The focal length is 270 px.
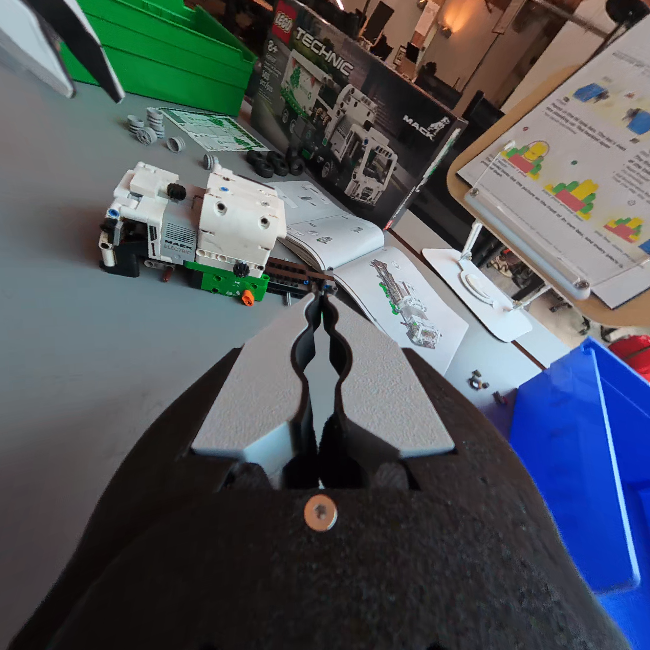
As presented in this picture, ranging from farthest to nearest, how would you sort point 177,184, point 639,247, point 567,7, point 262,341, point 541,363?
point 567,7, point 541,363, point 639,247, point 177,184, point 262,341

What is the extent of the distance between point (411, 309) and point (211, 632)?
37.0 centimetres

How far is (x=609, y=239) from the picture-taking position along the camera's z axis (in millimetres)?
343

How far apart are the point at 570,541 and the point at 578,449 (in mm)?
75

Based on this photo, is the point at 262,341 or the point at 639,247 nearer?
the point at 262,341

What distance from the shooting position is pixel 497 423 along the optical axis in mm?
313

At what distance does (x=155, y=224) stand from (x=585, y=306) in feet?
1.575

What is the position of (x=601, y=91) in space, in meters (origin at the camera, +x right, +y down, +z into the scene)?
(0.373, -0.314, 0.368)

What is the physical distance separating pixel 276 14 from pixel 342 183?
0.882ft

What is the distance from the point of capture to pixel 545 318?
9.281 ft

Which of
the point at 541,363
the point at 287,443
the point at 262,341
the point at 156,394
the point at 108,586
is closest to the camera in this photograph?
the point at 108,586

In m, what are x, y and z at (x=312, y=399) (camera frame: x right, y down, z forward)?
(-0.010, 0.064, 0.231)

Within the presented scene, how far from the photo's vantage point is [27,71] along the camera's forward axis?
33.8cm

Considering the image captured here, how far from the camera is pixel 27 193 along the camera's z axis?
0.771ft

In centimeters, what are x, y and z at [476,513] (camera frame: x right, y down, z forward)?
(2.9, 3.6, 5.2)

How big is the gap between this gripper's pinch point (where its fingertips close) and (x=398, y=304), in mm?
235

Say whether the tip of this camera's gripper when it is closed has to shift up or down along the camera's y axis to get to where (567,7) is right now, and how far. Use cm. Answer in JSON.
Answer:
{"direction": "up", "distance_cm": 550.7}

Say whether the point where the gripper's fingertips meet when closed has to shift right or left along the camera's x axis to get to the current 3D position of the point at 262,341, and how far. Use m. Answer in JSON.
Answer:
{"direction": "left", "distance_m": 0.022}

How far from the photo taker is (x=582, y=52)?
4.744 metres

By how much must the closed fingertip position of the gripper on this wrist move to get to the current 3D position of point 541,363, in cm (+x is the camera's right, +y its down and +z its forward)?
(36.5, 7.9, 30.7)

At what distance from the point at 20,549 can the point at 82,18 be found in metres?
0.267

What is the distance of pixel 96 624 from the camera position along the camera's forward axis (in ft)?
0.125

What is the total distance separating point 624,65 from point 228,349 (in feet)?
2.018

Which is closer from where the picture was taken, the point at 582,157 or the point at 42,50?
the point at 42,50

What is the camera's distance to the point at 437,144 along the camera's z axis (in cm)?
39.0

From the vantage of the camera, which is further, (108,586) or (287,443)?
(287,443)

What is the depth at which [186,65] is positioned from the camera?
0.427 meters
